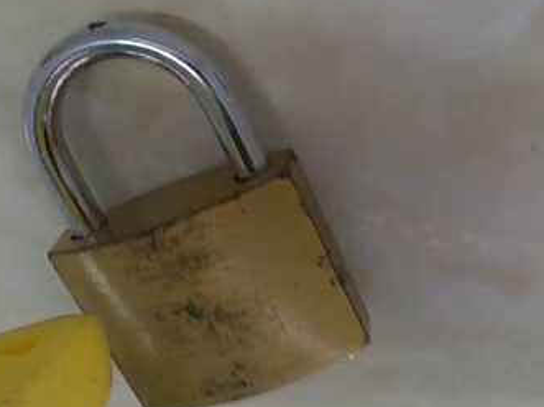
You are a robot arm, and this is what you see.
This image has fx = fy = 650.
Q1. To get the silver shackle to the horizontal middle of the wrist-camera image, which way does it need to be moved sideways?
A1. right

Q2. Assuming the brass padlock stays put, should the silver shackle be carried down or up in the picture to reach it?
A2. down

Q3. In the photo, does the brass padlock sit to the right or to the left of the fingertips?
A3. left

